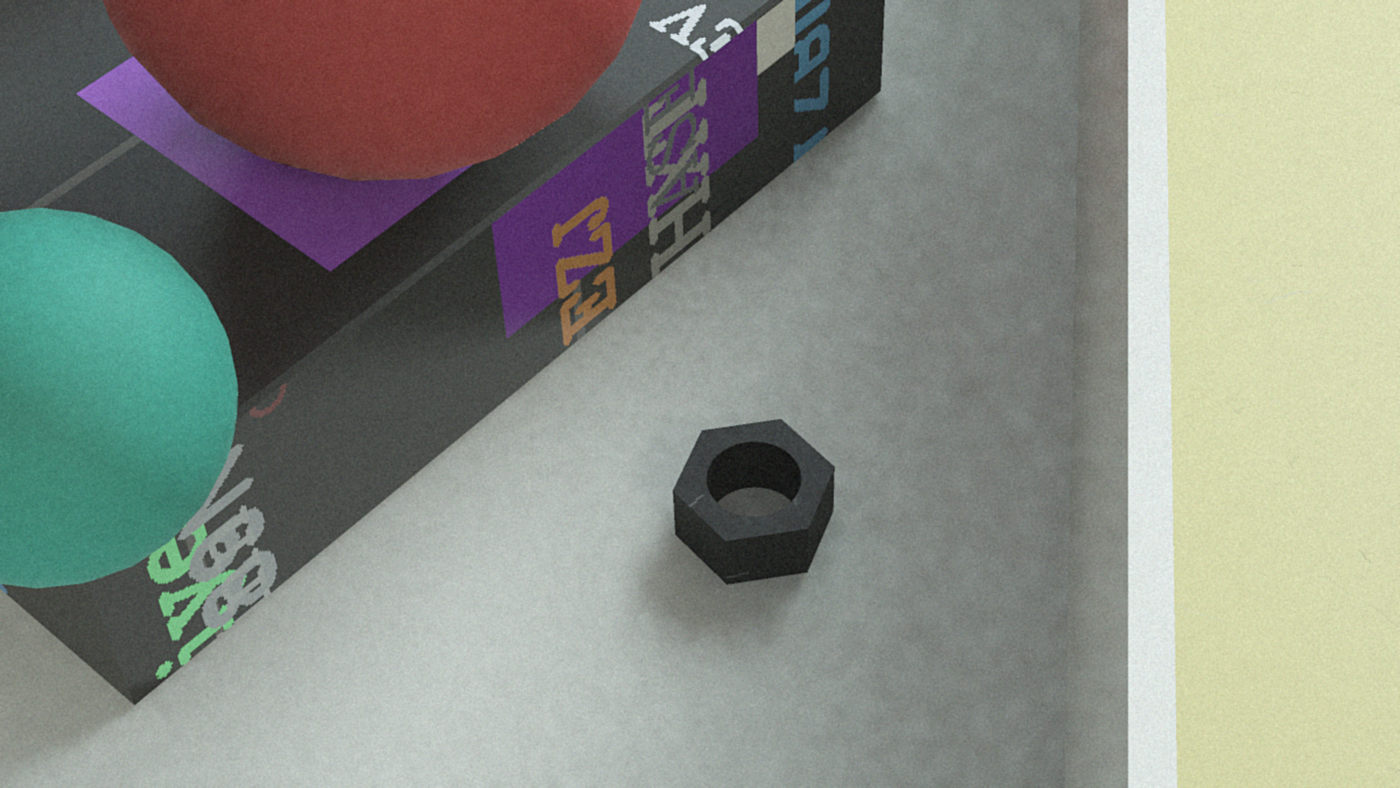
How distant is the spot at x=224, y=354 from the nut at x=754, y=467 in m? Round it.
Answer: The actual distance between the nut at x=754, y=467 and the spot at x=224, y=354 is close to 0.09 metres.
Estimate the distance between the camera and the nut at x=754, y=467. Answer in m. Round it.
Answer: The camera is separated from the nut at x=754, y=467 by 0.33 metres.
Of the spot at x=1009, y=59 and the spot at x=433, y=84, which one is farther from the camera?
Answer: In terms of distance to the camera, between the spot at x=433, y=84 and the spot at x=1009, y=59 the larger belongs to the spot at x=1009, y=59.
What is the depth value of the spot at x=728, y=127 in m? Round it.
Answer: The depth at the spot at x=728, y=127 is 0.35 metres.
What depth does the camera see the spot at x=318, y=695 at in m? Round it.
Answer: The spot at x=318, y=695 sits 0.31 metres from the camera.
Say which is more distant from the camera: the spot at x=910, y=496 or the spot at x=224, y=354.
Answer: Measured from the camera, the farther of the spot at x=910, y=496 and the spot at x=224, y=354 is the spot at x=910, y=496.
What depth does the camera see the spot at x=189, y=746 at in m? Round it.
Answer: The depth at the spot at x=189, y=746 is 0.30 metres.
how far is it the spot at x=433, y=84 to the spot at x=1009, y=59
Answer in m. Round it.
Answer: Taking depth into account, the spot at x=433, y=84 and the spot at x=1009, y=59 are 0.14 metres apart.
